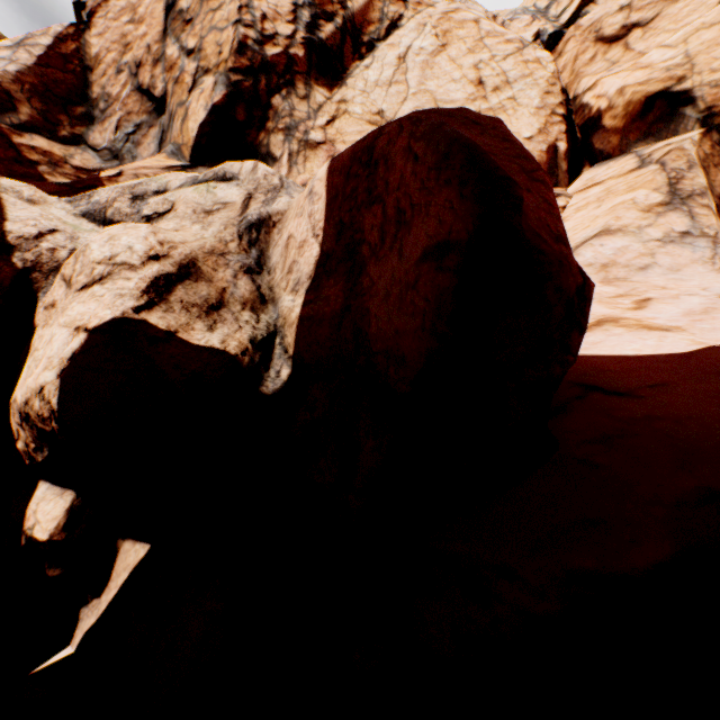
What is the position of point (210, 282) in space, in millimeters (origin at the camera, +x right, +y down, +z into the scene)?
(-2086, -1079, 5039)

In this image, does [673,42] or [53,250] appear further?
[673,42]

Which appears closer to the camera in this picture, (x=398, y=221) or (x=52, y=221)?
(x=398, y=221)

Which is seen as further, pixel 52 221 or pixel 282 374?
pixel 52 221

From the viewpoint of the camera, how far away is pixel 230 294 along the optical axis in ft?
16.8

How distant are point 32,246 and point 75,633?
642 cm

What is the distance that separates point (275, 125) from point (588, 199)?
11.8 m

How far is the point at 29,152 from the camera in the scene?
14.8 meters

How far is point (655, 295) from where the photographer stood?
6.68 metres

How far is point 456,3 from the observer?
18.2 m

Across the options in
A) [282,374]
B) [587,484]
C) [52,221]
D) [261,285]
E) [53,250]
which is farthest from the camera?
[52,221]

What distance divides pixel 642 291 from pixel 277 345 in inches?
274

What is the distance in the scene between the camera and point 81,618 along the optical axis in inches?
181

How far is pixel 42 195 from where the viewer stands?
8094 millimetres

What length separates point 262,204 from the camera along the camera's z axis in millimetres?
5840

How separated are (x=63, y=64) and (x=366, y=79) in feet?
47.3

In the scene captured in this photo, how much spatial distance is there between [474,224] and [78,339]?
13.8ft

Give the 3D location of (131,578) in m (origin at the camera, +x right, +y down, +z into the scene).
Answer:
(-2.79, 2.66, 4.38)

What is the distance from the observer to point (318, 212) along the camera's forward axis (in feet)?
15.3

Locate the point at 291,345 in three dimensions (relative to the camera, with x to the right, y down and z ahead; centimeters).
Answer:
(-92, -19, 486)

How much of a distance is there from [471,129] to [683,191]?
31.8ft

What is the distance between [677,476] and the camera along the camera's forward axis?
118 inches

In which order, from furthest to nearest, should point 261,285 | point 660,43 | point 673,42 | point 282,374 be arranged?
point 660,43 > point 673,42 > point 261,285 > point 282,374
